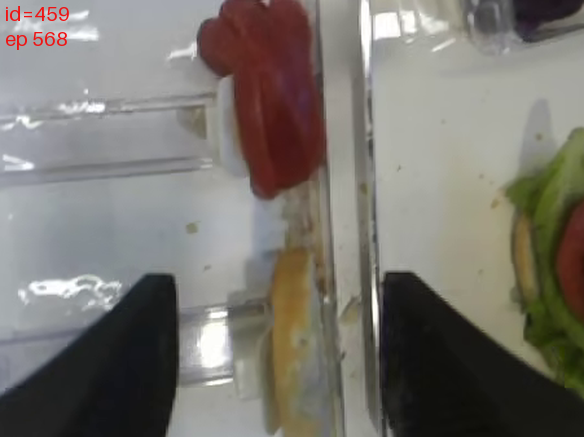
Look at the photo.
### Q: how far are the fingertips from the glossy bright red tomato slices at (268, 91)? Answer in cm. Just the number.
13.0

